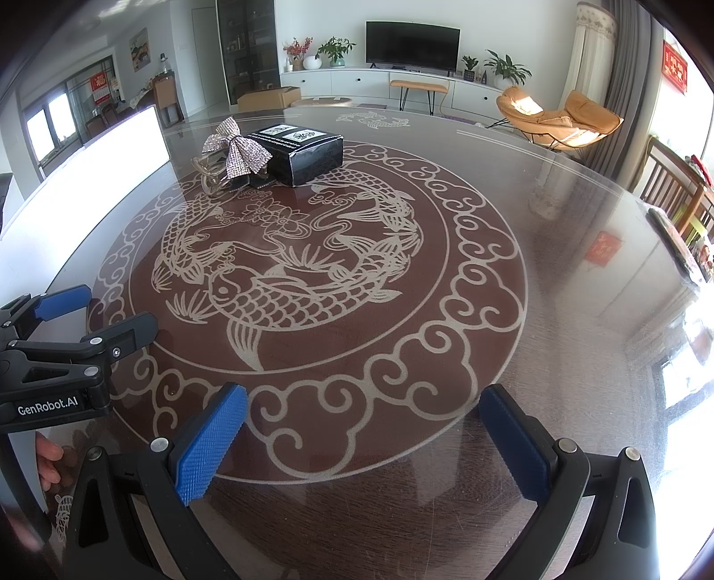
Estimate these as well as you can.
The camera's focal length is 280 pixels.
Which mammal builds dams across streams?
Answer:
The beaver
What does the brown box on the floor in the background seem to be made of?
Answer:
Cardboard
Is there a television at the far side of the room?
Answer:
Yes, there is a television at the far side of the room.
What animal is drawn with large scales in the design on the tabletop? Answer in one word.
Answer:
Fish
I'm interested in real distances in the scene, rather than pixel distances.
Give an estimate of the distance between the point at column 447, row 440 and the point at column 399, row 238. Answer in a sentence.
Answer:
The distance from the point at column 447, row 440 to the point at column 399, row 238 is 12.3 cm.
What's the depth to the black box located at column 308, row 154? Answer in a sentence.
Answer:
Relative to the camera, the black box located at column 308, row 154 sits at a depth of 19.9 cm.
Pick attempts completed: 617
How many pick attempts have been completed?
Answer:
617 pick attempts have been completed.
If I drew a straight line from the black box located at column 308, row 154 to the sparkly silver bow located at column 241, row 149, how long would it be? Reply in plain English.
Answer:
Straight-line distance, the black box located at column 308, row 154 to the sparkly silver bow located at column 241, row 149: 5.7 cm.
